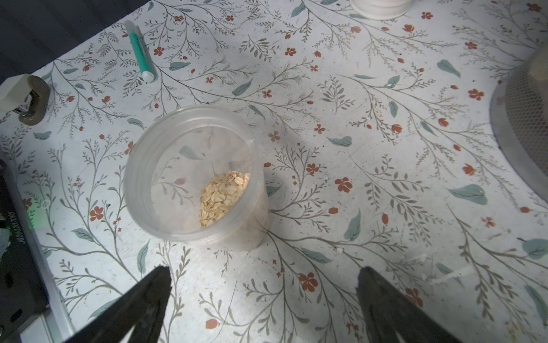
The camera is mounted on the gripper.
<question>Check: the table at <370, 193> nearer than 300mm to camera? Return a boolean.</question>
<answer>True</answer>
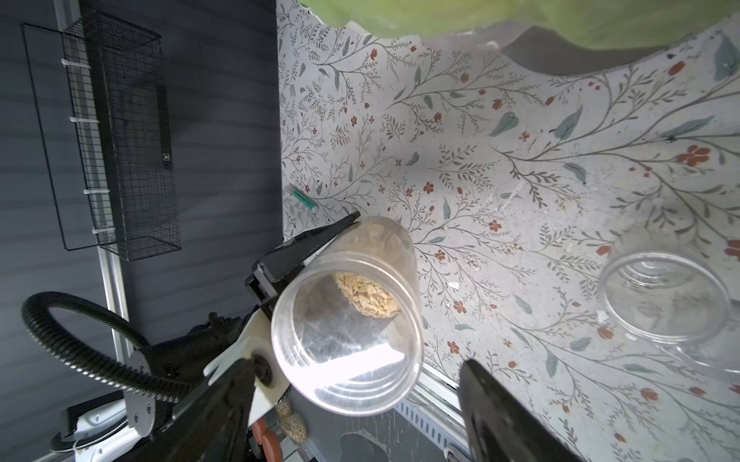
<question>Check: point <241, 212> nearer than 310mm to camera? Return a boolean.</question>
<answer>False</answer>
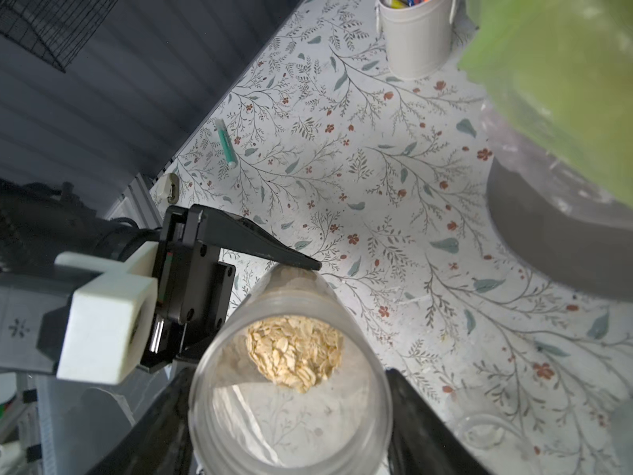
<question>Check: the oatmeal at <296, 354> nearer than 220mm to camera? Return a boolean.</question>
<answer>True</answer>
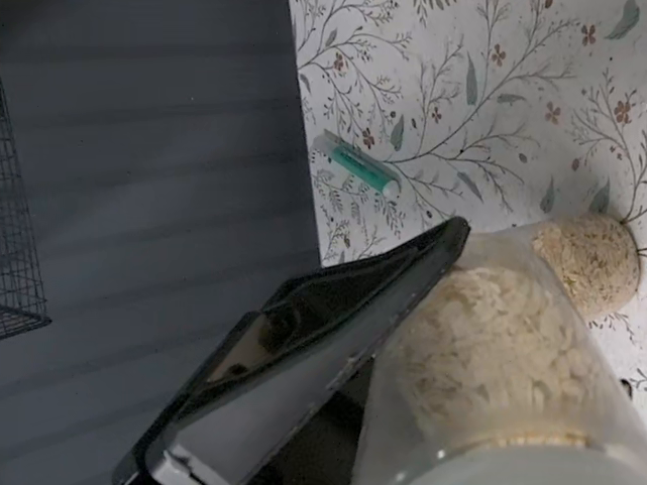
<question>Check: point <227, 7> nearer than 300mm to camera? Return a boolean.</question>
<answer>False</answer>
